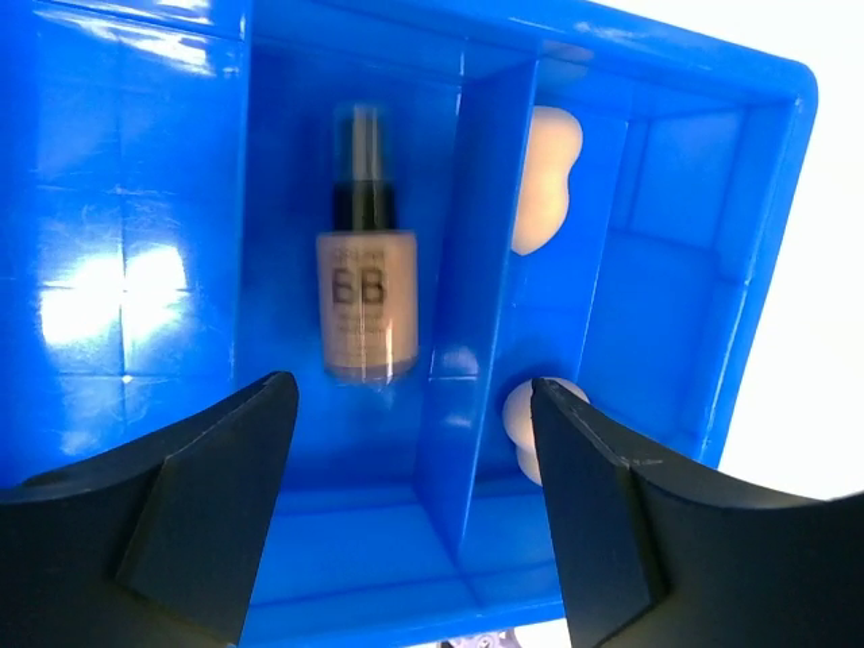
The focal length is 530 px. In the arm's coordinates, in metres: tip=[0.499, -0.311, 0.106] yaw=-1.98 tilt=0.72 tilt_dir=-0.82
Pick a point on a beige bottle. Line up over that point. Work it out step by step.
Beige bottle: at (367, 259)
Spot straight below the gripper: (378, 353)
Offset right in the picture ≈ -0.003 m
Offset up in the picture ≈ 0.032 m
Picture right, in the arm's axes = (cos(yaw), sin(yaw)) = (cos(-1.98), sin(-1.98)) = (-0.398, -0.917)
Picture up, in the arm's axes = (-sin(yaw), cos(yaw)) = (0.917, -0.398)
Move = offset right × picture right + offset up × picture up = -0.003 × (-0.398, -0.917) + 0.032 × (0.917, -0.398) = (0.031, -0.010) m
New position = tip + move = (0.499, -0.311) + (0.031, -0.010) = (0.530, -0.321) m
Length of the move = √(0.031² + (-0.010)²) = 0.033 m
Lined up before moving (within 0.02 m)? 0.033 ≥ 0.02, so no
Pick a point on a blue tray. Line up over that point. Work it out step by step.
Blue tray: at (166, 178)
Spot straight below the gripper: (378, 353)
Offset right in the picture ≈ -0.066 m
Offset up in the picture ≈ 0.059 m
Picture right, in the arm's axes = (cos(yaw), sin(yaw)) = (cos(-1.98), sin(-1.98)) = (-0.398, -0.917)
Picture up, in the arm's axes = (-sin(yaw), cos(yaw)) = (0.917, -0.398)
Move = offset right × picture right + offset up × picture up = -0.066 × (-0.398, -0.917) + 0.059 × (0.917, -0.398) = (0.080, 0.037) m
New position = tip + move = (0.499, -0.311) + (0.080, 0.037) = (0.579, -0.274) m
Length of the move = √(0.080² + 0.037²) = 0.088 m
Lined up before moving (within 0.02 m)? 0.088 ≥ 0.02, so no
